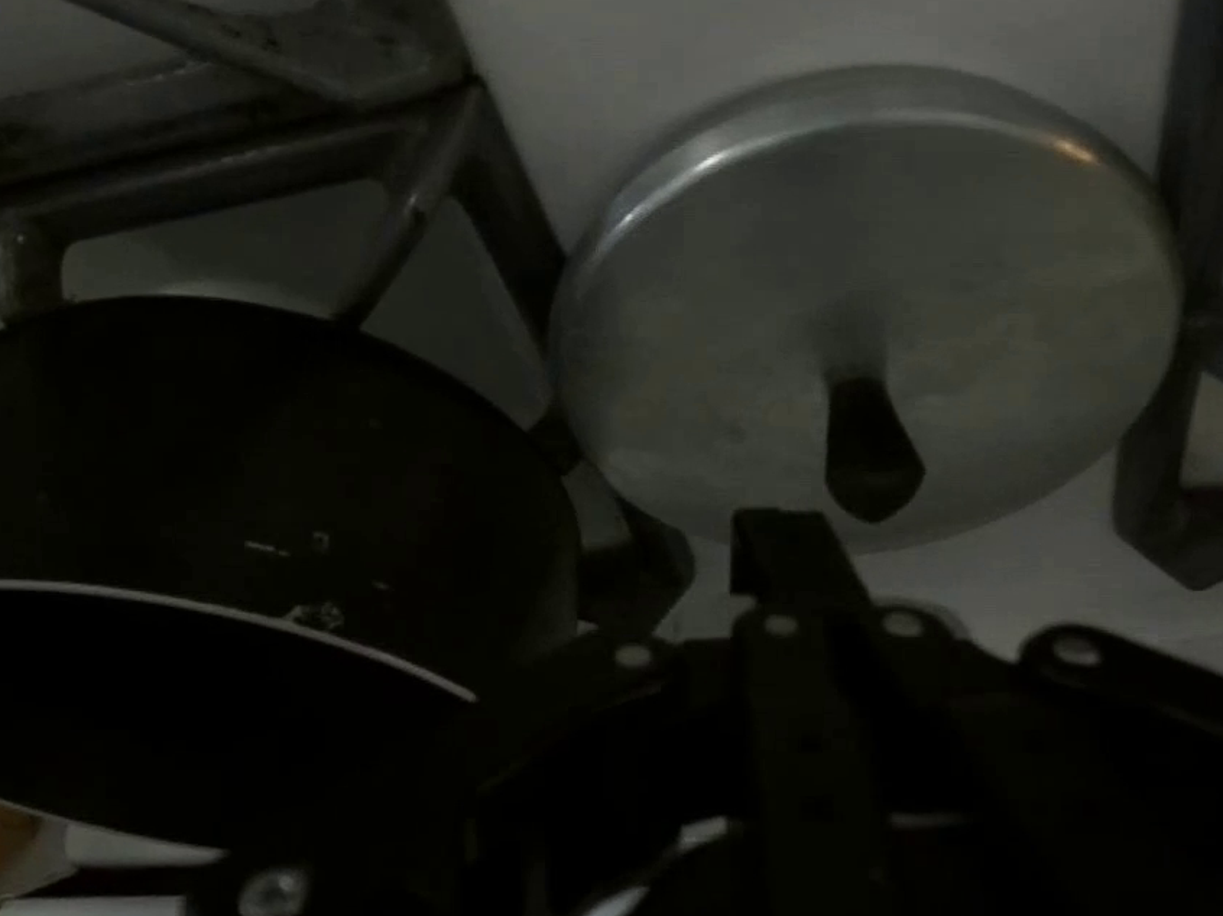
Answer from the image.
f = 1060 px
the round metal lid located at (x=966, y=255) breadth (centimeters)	14.7
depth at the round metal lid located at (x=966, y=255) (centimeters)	23.9
